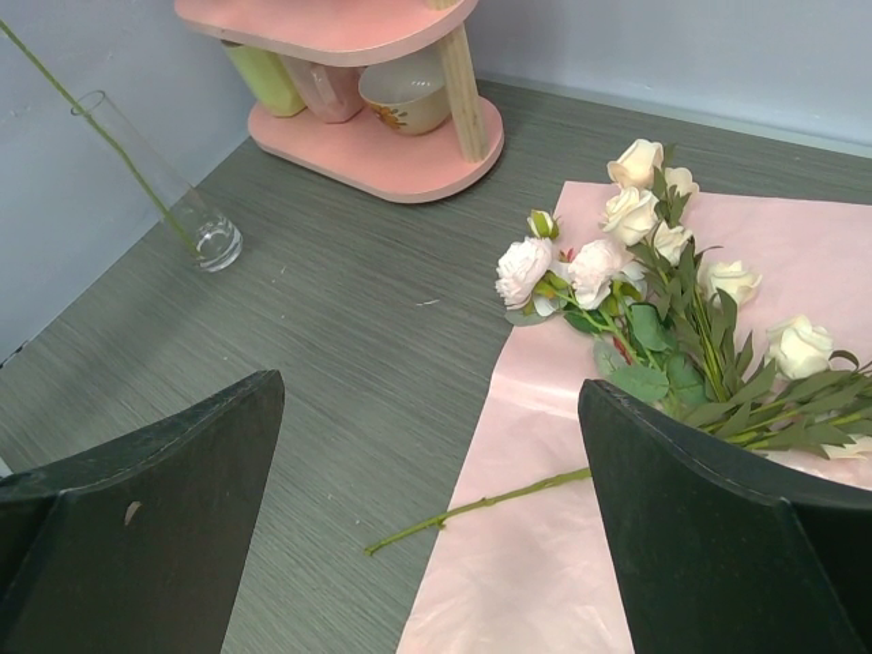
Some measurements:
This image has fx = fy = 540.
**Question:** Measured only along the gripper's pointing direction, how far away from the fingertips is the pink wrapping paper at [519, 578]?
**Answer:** ~2.2 centimetres

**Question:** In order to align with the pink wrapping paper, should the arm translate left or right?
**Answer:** right

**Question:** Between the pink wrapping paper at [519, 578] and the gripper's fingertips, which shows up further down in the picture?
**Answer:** the pink wrapping paper at [519, 578]

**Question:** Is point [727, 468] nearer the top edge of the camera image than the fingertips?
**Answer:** no

